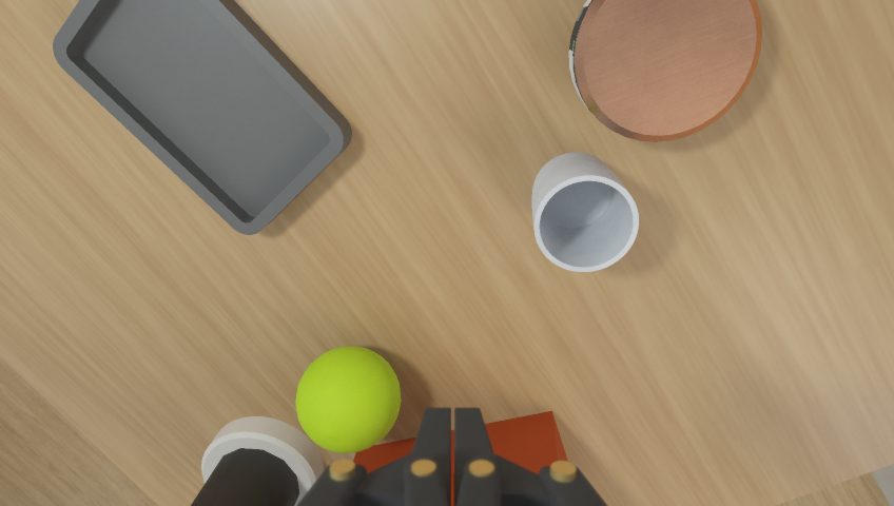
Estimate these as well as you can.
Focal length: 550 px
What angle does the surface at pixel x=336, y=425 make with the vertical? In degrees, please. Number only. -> 80
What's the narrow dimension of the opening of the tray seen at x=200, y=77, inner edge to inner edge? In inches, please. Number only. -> 3.1
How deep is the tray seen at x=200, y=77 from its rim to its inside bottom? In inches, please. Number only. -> 0.4
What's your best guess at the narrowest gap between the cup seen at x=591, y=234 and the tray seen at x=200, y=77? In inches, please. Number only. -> 4.3
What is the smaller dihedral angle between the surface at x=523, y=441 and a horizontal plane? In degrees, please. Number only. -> 90
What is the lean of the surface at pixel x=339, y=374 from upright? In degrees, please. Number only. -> 27
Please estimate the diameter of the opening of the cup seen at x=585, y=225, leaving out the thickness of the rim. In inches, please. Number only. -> 1.8
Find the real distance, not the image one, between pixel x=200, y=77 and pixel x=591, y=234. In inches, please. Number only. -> 9.4
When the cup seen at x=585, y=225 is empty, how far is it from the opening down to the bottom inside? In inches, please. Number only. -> 2.1
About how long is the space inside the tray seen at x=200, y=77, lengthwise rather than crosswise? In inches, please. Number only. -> 5.3
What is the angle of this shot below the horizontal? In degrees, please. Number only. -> 66
